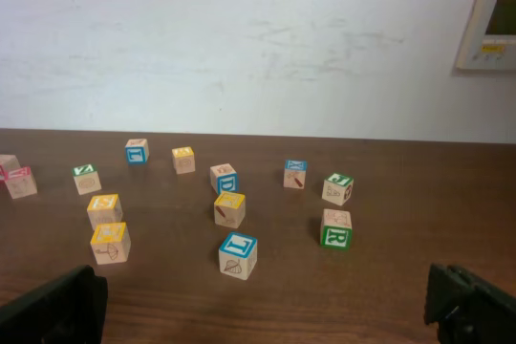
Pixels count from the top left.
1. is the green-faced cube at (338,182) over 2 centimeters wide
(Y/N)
Y
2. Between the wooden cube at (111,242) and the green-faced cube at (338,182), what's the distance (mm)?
290 millimeters
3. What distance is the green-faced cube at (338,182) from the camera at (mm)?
424 millimeters
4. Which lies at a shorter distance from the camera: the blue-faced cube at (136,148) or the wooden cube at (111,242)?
The wooden cube
